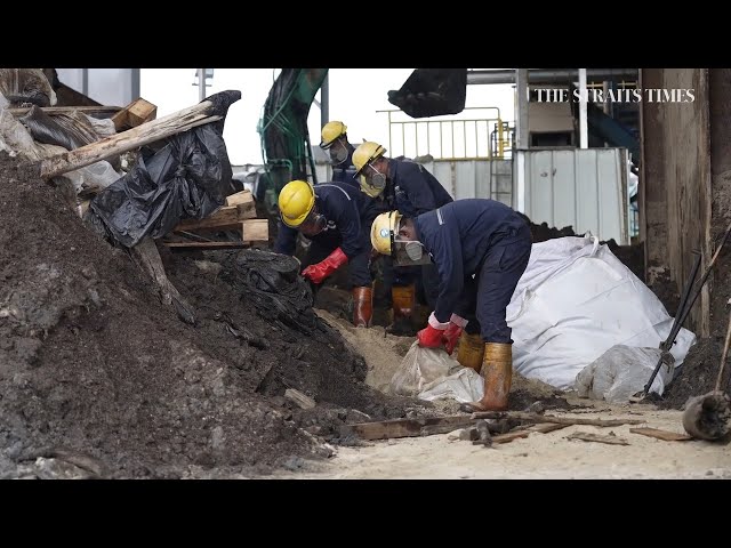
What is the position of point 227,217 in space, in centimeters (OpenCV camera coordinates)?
(-102, -42, 715)

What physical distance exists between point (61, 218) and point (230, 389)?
5.02ft

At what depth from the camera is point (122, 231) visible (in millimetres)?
6031

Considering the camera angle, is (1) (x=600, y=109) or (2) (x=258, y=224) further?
(1) (x=600, y=109)

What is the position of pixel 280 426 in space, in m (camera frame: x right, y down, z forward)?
(-0.43, 0.77, 4.86)

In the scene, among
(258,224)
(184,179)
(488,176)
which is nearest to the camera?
(184,179)

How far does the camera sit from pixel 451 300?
6.36 metres

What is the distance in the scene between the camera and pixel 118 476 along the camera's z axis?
4.09 metres

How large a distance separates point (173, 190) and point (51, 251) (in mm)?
965

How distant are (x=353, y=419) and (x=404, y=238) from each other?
1252mm

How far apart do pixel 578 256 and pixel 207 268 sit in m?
3.14

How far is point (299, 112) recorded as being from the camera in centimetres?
1189

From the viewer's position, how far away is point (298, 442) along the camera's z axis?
16.0 feet

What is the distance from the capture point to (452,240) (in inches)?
240

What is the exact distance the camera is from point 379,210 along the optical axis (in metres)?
8.85

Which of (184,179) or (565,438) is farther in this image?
(184,179)

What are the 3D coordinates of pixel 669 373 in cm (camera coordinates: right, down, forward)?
(213, 70, 677)

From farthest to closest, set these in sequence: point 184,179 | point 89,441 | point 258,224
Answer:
point 258,224 > point 184,179 > point 89,441

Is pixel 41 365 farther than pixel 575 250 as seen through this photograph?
No

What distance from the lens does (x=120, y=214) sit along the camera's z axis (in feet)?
19.9

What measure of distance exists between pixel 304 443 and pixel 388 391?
209cm

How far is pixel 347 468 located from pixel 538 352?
11.1ft

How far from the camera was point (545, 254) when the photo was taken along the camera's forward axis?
8305 mm
